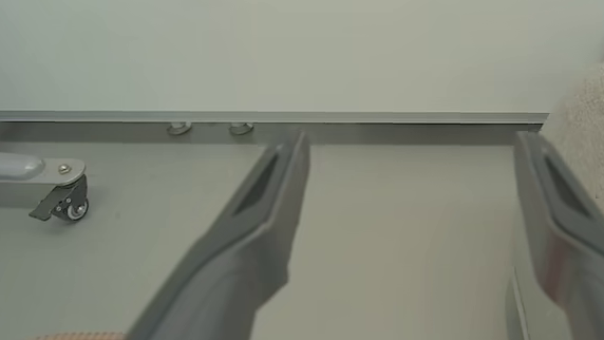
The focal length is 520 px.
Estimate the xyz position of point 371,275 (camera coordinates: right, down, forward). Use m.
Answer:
(0.086, 0.127, 0.643)

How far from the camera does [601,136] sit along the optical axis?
0.319m

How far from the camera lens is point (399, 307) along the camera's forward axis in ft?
1.984

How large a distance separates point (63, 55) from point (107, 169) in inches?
7.34

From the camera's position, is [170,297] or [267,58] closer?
[170,297]

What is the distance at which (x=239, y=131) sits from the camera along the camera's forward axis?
2.896 feet

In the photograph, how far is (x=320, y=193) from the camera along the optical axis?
2.476 feet

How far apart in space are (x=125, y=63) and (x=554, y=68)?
23.57 inches

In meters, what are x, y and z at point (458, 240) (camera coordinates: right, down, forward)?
(0.201, 0.092, 0.658)

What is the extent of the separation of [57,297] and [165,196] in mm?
180

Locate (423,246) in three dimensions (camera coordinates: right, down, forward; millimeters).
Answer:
(156, 98, 660)

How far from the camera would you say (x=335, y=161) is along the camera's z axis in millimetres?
802

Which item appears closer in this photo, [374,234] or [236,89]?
[374,234]

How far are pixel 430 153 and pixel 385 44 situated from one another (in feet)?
0.654

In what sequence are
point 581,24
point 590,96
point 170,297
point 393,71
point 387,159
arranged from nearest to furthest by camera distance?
1. point 170,297
2. point 590,96
3. point 581,24
4. point 393,71
5. point 387,159

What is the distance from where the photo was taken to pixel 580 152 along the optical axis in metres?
0.334

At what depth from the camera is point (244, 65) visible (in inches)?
28.87

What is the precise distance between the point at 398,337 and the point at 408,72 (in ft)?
1.108

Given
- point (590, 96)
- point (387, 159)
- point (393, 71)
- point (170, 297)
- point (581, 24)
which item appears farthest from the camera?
point (387, 159)

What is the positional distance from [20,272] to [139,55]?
31.4cm

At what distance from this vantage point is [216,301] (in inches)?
3.05

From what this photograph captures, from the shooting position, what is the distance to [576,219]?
7.8 cm
